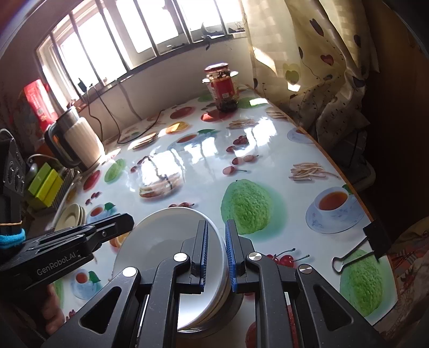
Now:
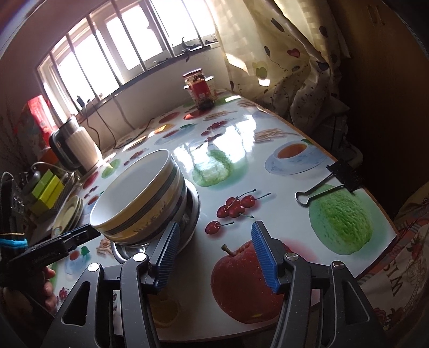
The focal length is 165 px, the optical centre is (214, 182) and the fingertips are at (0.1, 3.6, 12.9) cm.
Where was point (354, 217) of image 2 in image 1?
[373, 286]
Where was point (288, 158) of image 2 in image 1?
[330, 210]
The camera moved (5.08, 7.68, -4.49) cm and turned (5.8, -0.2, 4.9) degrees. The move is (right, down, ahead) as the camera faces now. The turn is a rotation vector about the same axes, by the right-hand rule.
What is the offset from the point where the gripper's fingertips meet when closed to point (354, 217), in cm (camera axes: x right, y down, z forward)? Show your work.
Same point in image 1: (373, 286)
Lens distortion: too large to triangulate
Depth ≈ 12.1 cm
Right of the camera ≈ 14.4 cm
Down from the camera ≈ 3.6 cm
Offset = (right, down, depth) − fingertips = (14.4, 3.6, 12.1) − (0.1, 3.6, 12.9) = (14.3, 0.0, -0.8) cm
Between the fingers? no
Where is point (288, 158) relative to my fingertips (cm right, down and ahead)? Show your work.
Same point in image 1: (330, 210)
Lens distortion: too large to triangulate
Depth ≈ 21.8 cm
Right of the camera ≈ 10.7 cm
Down from the camera ≈ -3.5 cm
Offset = (right, down, depth) − fingertips = (10.7, -3.5, 21.8) − (0.1, 3.6, 12.9) = (10.6, -7.1, 8.9) cm
Between the fingers? no
